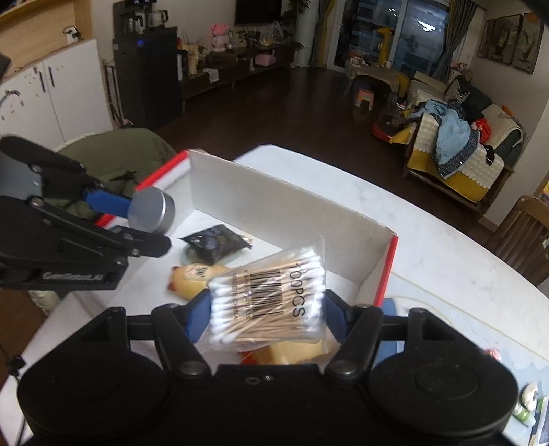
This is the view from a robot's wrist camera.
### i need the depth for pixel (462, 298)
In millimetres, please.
323 millimetres

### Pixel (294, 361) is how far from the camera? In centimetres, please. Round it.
22 centimetres

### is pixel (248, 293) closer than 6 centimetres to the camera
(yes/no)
no

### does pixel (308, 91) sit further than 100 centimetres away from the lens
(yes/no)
yes

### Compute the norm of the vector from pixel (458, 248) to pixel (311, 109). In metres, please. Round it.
2.41 metres

